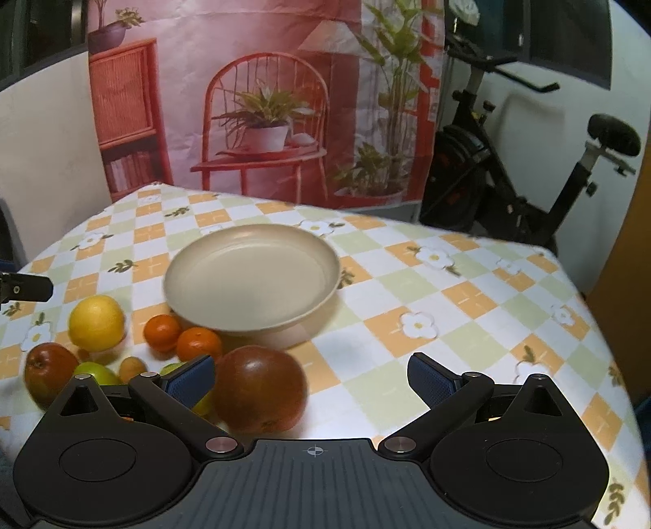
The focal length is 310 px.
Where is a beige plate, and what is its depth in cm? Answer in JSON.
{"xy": [252, 278], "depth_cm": 34.3}
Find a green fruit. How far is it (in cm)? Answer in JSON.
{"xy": [105, 377], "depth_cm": 18.8}
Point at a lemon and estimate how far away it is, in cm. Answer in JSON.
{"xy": [96, 324], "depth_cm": 22.5}
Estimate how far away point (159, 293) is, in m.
0.324
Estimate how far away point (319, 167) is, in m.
1.014
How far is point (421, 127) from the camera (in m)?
1.053
